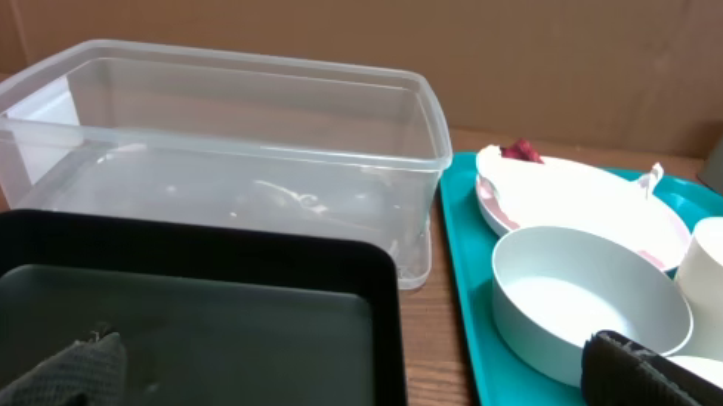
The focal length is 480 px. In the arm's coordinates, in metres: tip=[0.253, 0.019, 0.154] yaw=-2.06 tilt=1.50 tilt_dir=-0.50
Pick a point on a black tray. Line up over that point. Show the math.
Black tray: pixel (258, 328)
Spot straight below the gripper: below the image
Offset right in the image ≈ -0.043 m
Offset up in the image ≈ 0.151 m
Image right, in the arm's axes = (cos(yaw), sin(yaw)) = (cos(-2.06), sin(-2.06)) = (-0.470, -0.883)
Image up, in the arm's axes = (-sin(yaw), cos(yaw)) = (0.883, -0.470)
Move = offset right · image right + offset up · image up = -0.043 · (-0.470, -0.883) + 0.151 · (0.883, -0.470) = (0.154, -0.033) m
Target = tip + move = (0.253, 0.019) + (0.154, -0.033) = (0.407, -0.014) m
Distance to move = √(0.154² + (-0.033)²) = 0.157 m
Lined up already (within 0.02 m)? 0.157 ≥ 0.02, so no
